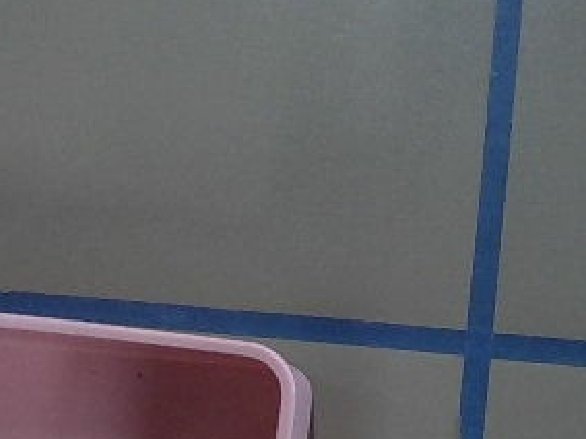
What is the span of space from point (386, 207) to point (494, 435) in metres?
0.099

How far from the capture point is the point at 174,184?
0.393 metres

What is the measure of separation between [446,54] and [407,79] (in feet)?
0.061

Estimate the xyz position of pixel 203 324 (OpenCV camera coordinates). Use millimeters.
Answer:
(-36, 42, 383)

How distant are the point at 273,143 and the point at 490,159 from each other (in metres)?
0.087

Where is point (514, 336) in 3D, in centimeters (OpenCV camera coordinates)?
(8.6, 4.6, 36.4)

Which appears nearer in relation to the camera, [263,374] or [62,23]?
[263,374]

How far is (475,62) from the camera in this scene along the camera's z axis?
38.0cm

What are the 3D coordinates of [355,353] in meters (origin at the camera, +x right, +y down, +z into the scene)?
(0.025, 0.053, 0.372)

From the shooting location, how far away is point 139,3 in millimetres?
405

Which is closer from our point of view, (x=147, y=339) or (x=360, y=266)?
(x=147, y=339)

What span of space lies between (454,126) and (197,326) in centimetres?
13.0

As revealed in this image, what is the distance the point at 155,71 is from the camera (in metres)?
0.400

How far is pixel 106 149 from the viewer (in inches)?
15.71

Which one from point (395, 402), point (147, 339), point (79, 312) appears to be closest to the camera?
point (147, 339)

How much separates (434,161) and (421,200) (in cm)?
1.6

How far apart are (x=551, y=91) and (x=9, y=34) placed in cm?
22.3

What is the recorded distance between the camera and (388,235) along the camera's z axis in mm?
377

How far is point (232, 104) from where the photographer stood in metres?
0.393

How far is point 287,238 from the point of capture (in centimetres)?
38.3

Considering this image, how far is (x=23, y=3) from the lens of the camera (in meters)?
0.413

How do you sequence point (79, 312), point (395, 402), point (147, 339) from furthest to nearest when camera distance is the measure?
point (79, 312) > point (395, 402) > point (147, 339)

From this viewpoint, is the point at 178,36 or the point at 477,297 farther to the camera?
the point at 178,36
